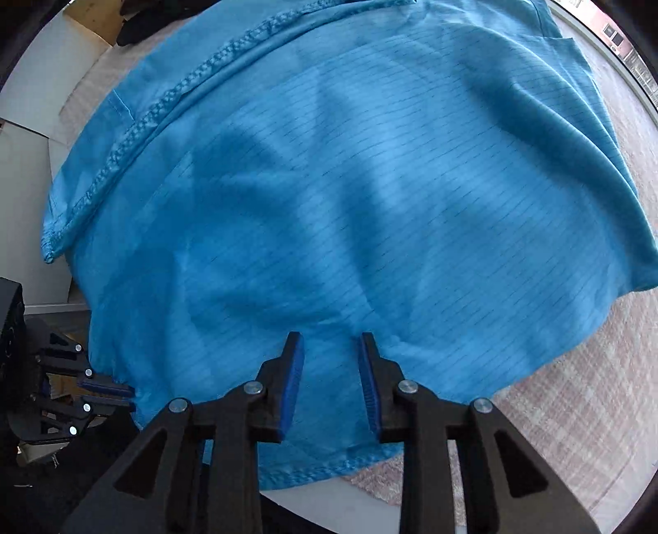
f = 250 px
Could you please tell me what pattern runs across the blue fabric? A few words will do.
Thin, dark dashed lines

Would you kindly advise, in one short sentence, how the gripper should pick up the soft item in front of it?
Pinch a fold or edge of the fabric gently between the jaws and lift it slowly.

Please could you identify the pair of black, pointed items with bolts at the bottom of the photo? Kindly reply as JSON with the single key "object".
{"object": "gripper jaws"}

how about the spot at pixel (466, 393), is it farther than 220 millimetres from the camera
No.

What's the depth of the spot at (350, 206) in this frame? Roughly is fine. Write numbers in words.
One hundred six millimetres.

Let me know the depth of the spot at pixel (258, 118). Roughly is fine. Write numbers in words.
One hundred five millimetres.

